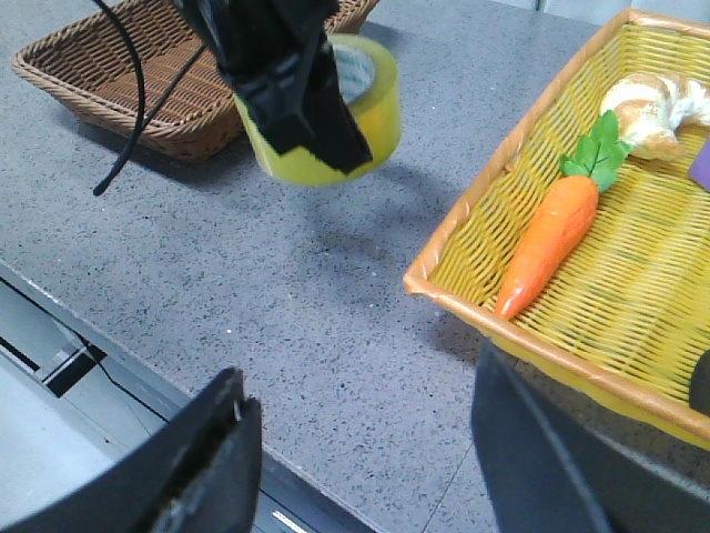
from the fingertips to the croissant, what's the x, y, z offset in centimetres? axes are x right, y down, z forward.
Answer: (23.8, -15.1, 32.6)
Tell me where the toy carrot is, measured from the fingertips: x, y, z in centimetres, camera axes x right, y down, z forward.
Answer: (14.4, -5.4, 26.9)
